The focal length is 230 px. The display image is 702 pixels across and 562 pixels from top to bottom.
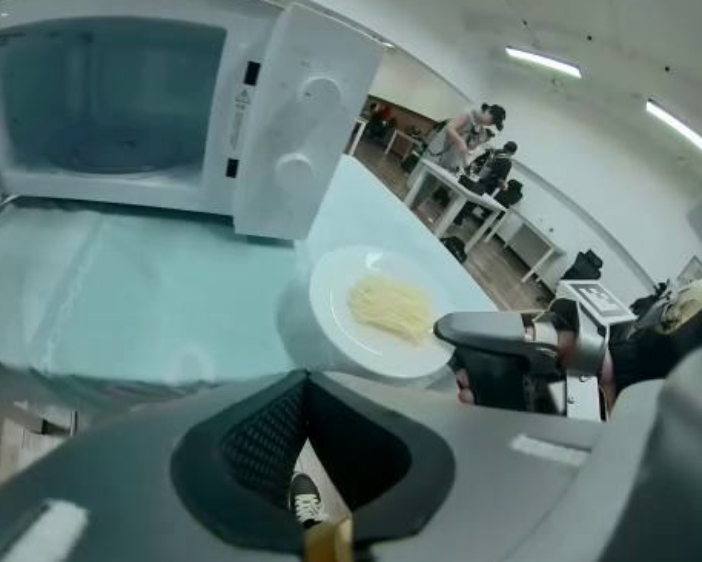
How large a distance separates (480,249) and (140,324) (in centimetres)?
383.9

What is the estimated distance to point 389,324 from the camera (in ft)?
0.706

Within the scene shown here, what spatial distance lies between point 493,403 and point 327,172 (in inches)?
10.65

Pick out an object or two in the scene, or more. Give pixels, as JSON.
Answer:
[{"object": "plate", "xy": [331, 301]}, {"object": "microwave", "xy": [103, 100]}]

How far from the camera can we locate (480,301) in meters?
0.443

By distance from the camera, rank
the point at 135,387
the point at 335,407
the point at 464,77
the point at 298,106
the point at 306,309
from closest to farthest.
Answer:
the point at 335,407 → the point at 135,387 → the point at 298,106 → the point at 306,309 → the point at 464,77

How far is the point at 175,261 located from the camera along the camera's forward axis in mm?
197

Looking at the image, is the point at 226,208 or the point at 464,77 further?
the point at 464,77

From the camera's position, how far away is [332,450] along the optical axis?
8.5 cm

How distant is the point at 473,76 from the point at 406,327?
559.5 centimetres

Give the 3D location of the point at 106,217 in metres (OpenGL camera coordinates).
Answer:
(-0.285, 0.071, -0.175)

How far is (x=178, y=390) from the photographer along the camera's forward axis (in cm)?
13.0

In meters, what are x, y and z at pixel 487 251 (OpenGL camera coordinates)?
(2.135, 0.429, -3.434)

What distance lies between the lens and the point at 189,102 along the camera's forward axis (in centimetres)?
25.2

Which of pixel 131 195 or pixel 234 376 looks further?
pixel 131 195

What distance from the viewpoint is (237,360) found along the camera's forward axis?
6.68 inches

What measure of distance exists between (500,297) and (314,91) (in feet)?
9.751

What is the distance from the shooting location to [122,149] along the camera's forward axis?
0.199 metres
